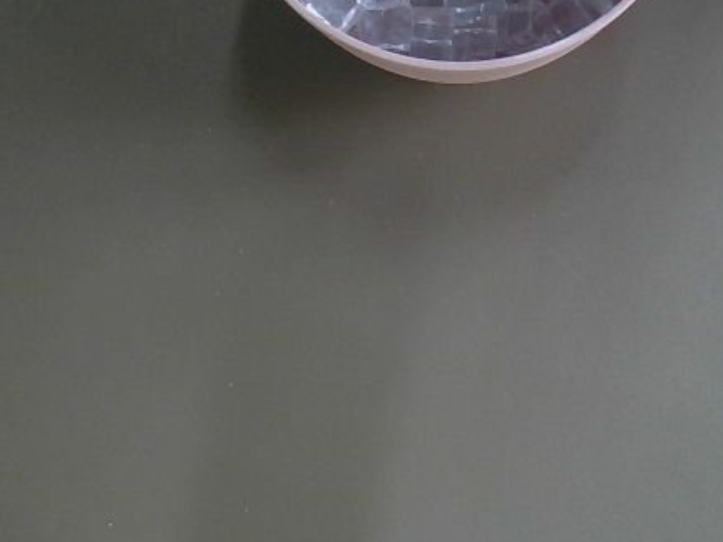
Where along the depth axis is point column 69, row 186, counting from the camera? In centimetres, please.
Around 43.2cm.
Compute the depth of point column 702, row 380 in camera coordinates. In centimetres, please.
Around 38.2cm.
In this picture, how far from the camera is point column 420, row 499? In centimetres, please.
Around 39.3cm.
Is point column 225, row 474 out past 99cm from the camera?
No.
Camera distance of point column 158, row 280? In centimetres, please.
Around 42.1cm.
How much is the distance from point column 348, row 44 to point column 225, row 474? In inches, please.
Around 8.9in.
